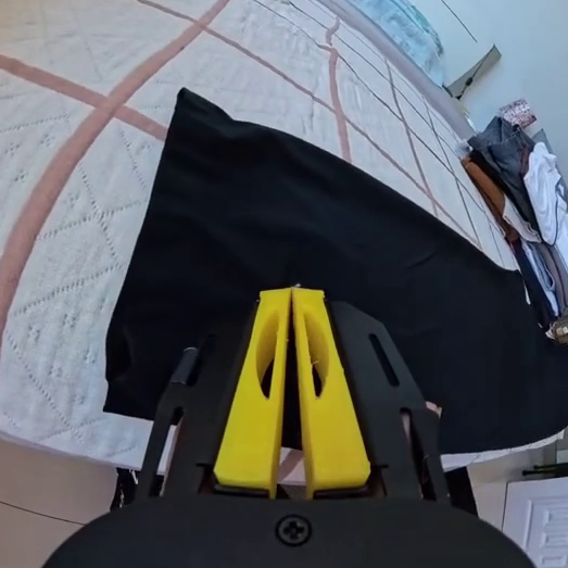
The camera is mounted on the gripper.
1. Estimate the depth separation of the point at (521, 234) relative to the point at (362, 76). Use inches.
About 11.5 in
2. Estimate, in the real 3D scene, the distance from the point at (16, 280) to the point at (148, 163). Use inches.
About 3.9 in
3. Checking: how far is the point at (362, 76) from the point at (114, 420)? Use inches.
About 26.6 in
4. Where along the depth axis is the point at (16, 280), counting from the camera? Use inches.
About 4.5 in
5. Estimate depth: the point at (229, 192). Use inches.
About 7.5 in
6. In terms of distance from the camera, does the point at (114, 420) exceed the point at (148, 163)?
No
